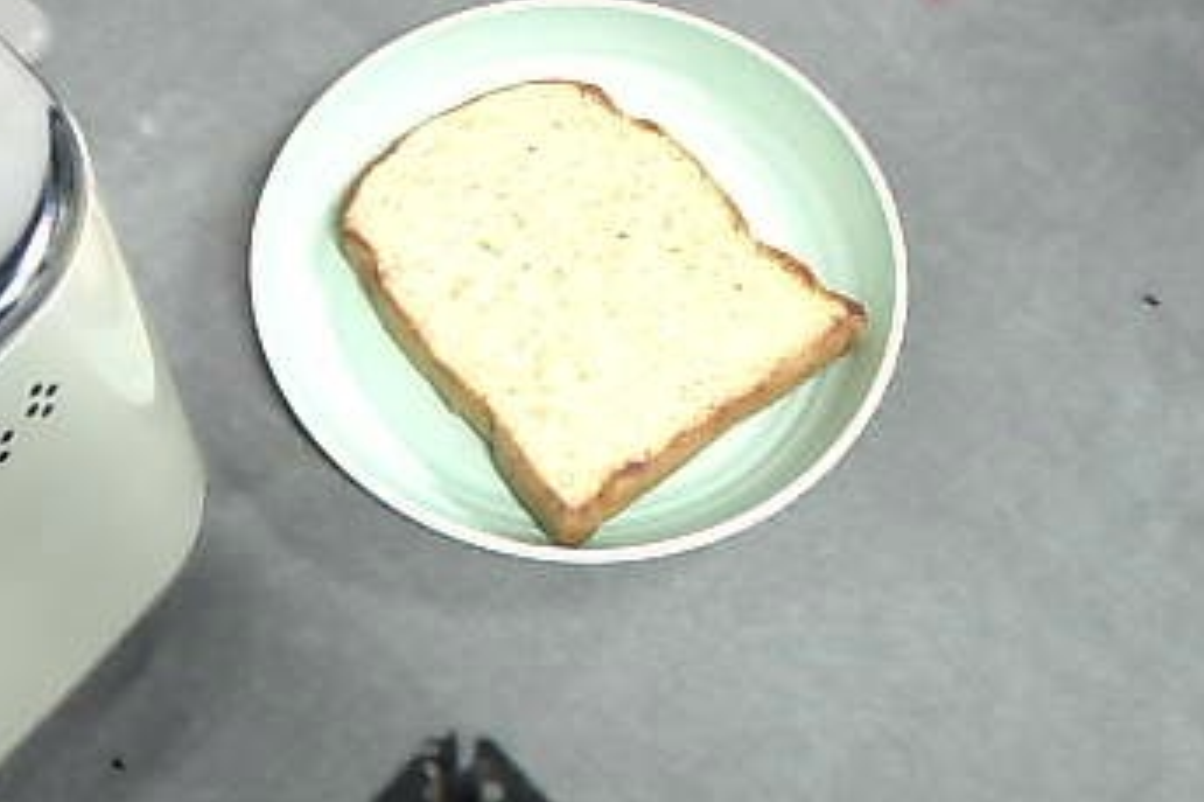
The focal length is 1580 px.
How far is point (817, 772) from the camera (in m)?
0.443
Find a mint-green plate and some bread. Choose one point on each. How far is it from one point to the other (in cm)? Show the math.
Mint-green plate: at (771, 138), depth ≈ 52.4 cm
Bread: at (547, 250), depth ≈ 49.7 cm
Gap across the image ≈ 8.5 cm
Depth gap = 52.4 - 49.7 = 2.7 cm
Straight-line distance = sqrt(gap across the image^2 + depth gap^2) = sqrt(8.5^2 + 2.7^2) = 8.9 cm
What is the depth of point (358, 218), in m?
0.504
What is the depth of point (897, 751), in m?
0.445
